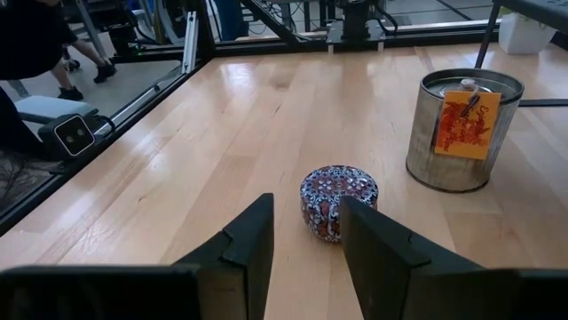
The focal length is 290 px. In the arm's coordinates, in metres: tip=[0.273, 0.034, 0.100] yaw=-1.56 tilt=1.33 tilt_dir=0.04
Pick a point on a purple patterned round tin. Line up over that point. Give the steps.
Purple patterned round tin: at (335, 181)
Going straight down, the gripper lands: below the picture
Error right in the picture ≈ 0.022 m
Error up in the picture ≈ 0.104 m
Picture right, in the arm's axes = (cos(yaw), sin(yaw)) = (cos(-1.56), sin(-1.56)) = (0.011, -1.000)
Picture up, in the arm's axes = (-sin(yaw), cos(yaw)) = (1.000, 0.011)
Move = error right × picture right + error up × picture up = 0.022 × (0.011, -1.000) + 0.104 × (1.000, 0.011) = (0.104, -0.021) m
New position = tip + move = (0.273, 0.034) + (0.104, -0.021) = (0.377, 0.013) m
Distance to move = √(0.104² + (-0.021)²) = 0.106 m
Already lined up (within 0.02 m)? 0.106 ≥ 0.02, so no
